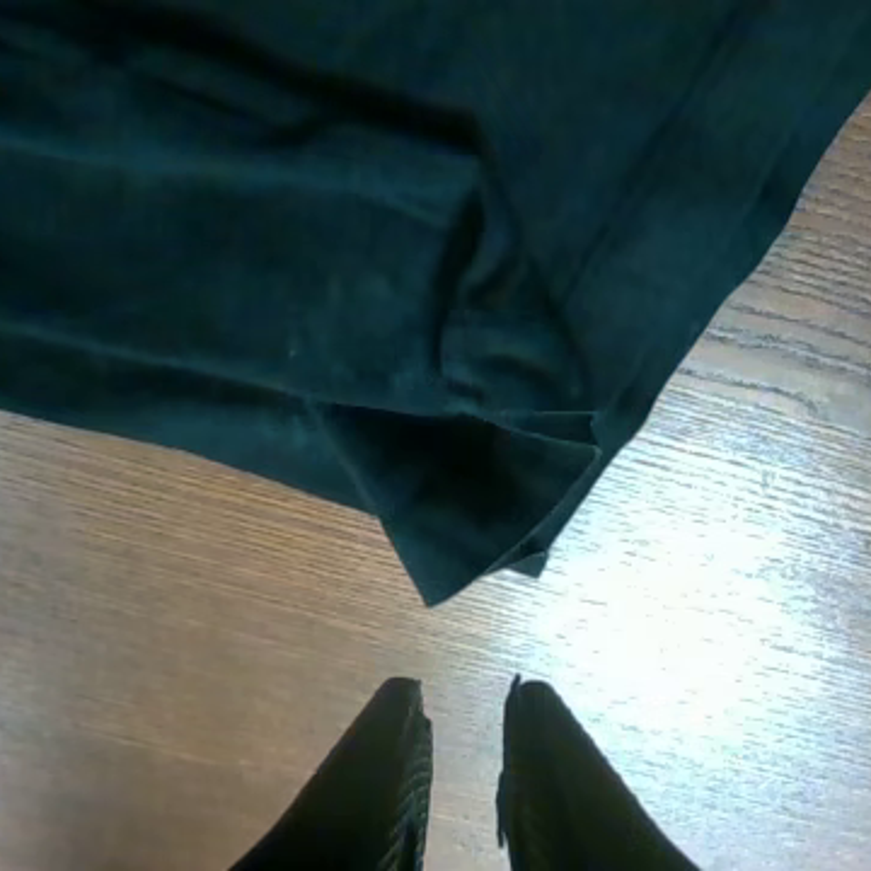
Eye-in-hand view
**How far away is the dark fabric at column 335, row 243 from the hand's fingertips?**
12.1 cm

